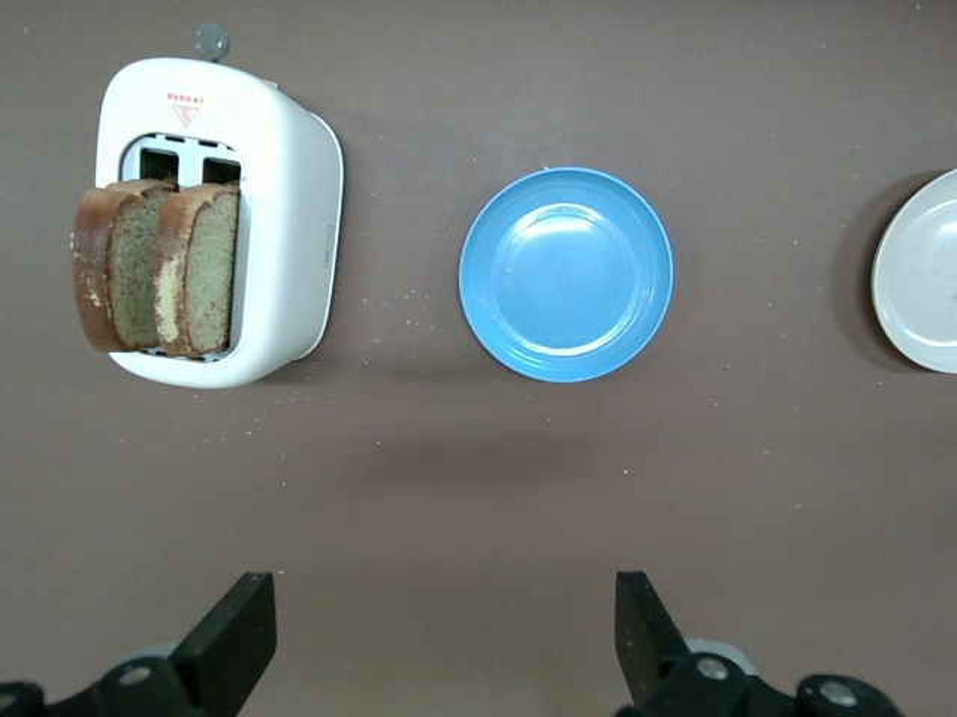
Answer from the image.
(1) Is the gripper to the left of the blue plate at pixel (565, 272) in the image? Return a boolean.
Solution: True
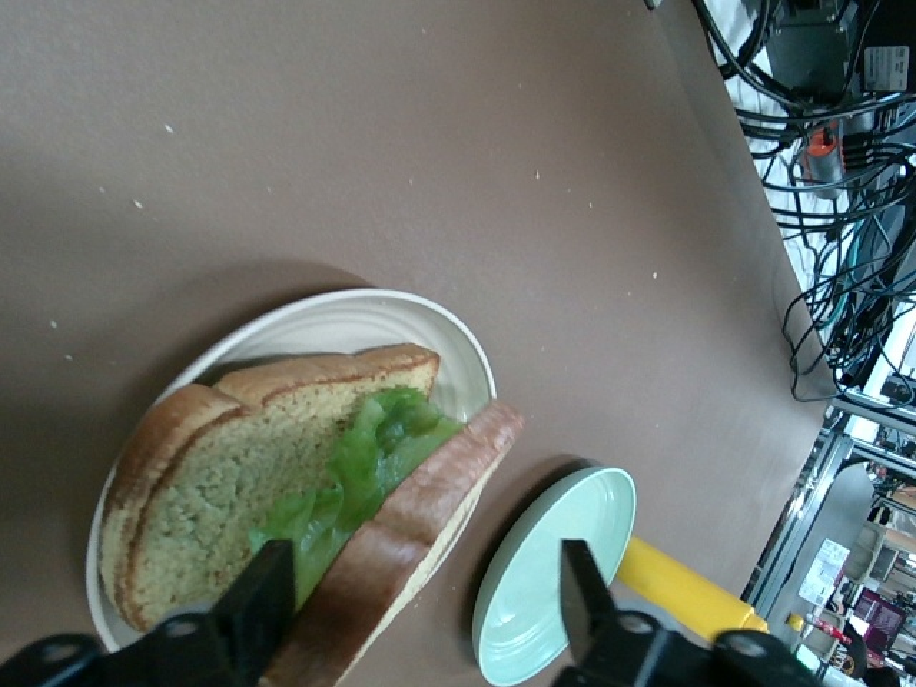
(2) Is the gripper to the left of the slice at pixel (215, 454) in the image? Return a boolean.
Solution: False
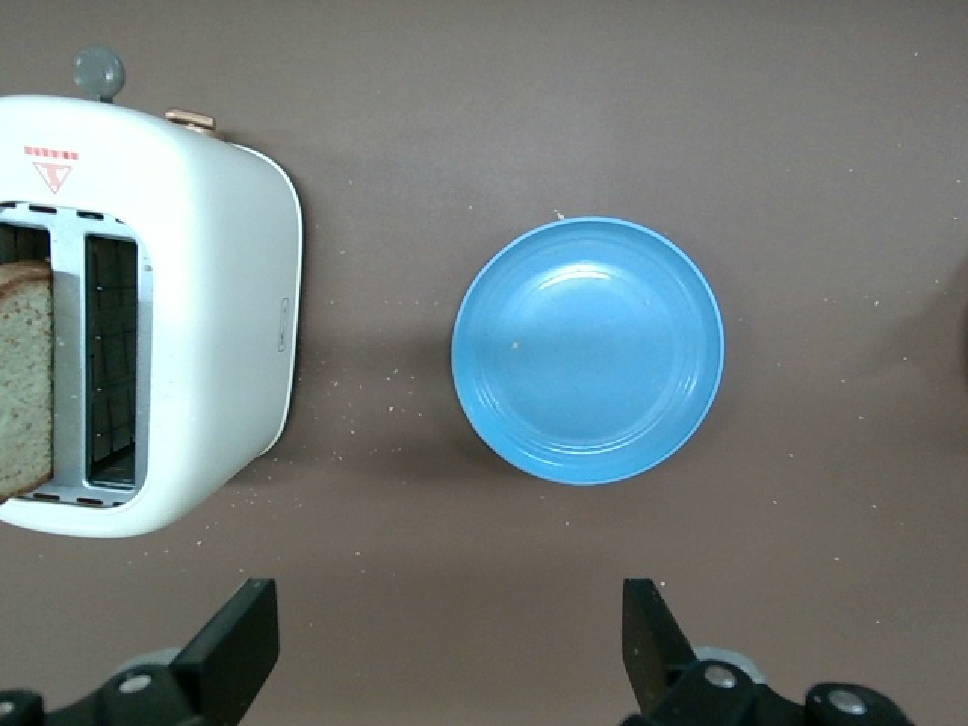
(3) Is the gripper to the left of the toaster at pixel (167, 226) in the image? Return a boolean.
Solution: False
